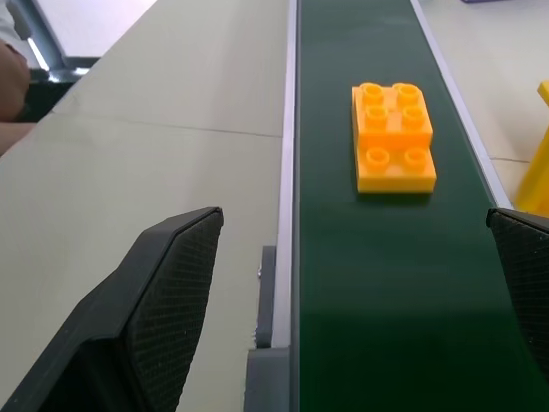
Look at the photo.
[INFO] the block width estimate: 3.0 centimetres
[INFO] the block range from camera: 15.7 centimetres
